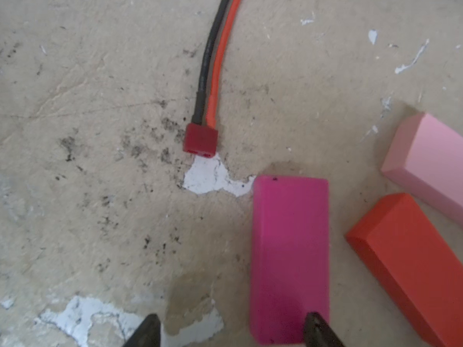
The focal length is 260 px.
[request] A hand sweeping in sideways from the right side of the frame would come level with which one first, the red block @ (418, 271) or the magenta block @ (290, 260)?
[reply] The red block
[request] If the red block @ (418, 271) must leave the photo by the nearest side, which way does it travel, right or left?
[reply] Right
